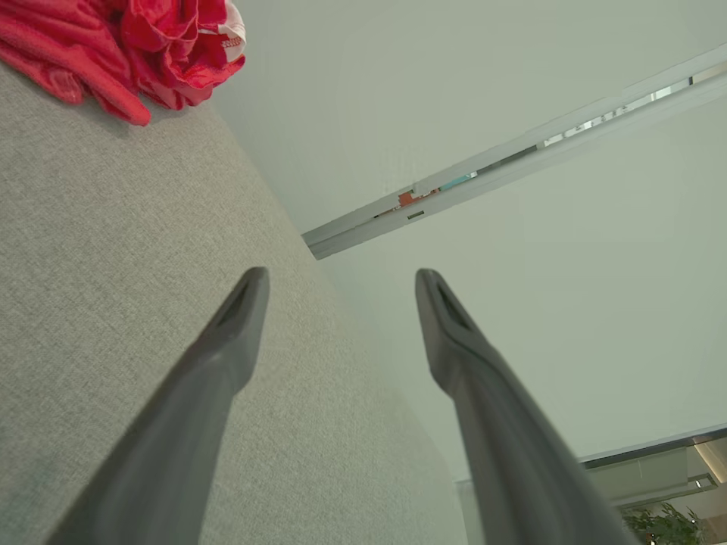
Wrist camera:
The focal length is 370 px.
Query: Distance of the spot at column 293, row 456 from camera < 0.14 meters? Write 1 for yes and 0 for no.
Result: 0
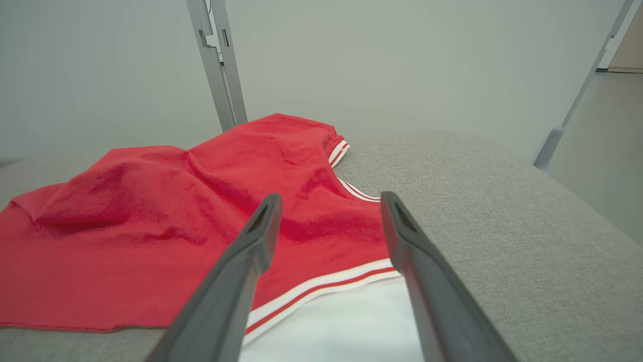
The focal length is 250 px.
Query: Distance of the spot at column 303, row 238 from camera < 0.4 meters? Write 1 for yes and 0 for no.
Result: 1
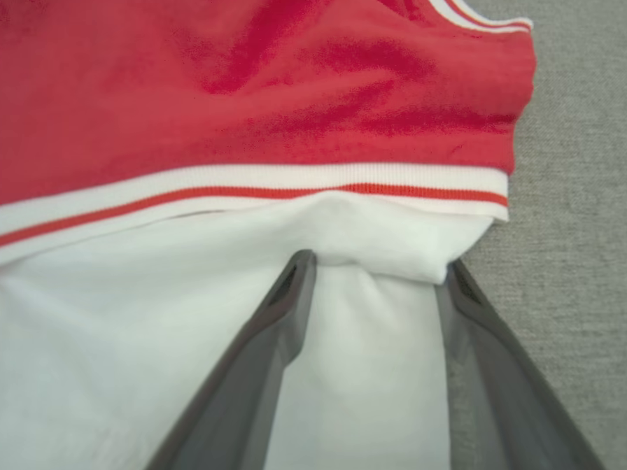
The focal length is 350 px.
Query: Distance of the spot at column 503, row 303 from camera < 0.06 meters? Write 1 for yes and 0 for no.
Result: 0
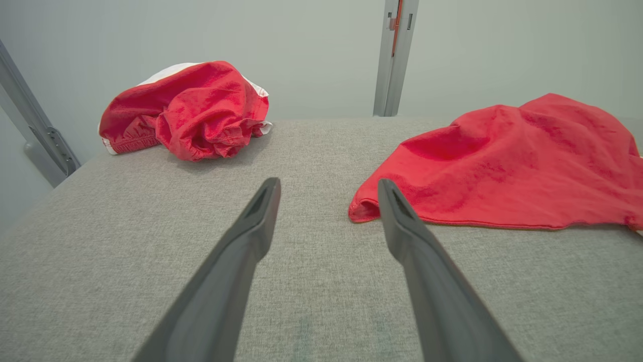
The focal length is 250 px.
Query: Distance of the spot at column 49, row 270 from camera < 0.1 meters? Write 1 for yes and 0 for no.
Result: 0
